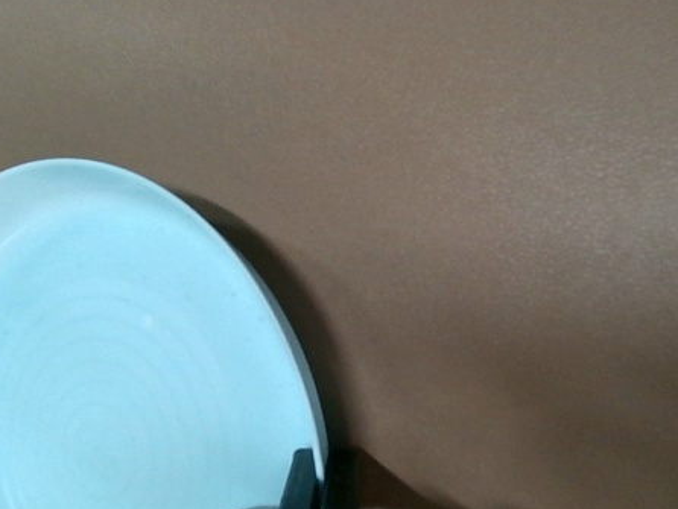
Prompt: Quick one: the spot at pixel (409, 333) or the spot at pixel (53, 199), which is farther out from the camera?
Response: spot at pixel (53, 199)

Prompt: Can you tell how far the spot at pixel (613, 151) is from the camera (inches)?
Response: 5.1

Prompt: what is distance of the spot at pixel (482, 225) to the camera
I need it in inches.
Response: 5.6

